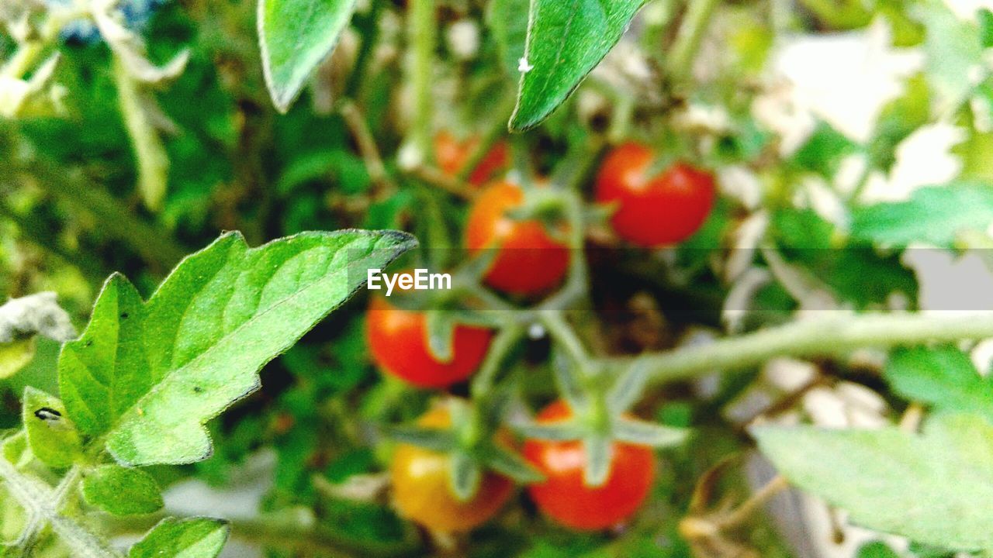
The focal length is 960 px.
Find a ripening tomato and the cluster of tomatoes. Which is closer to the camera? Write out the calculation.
Ripening tomato: pixel (572, 486), depth: about 19.5 cm
Cluster of tomatoes: pixel (531, 276), depth: about 21.8 cm
Compare the depths: 19.5 < 21.8
Closer: ripening tomato
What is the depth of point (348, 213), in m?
0.217
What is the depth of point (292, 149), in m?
0.206
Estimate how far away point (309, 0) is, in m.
0.104
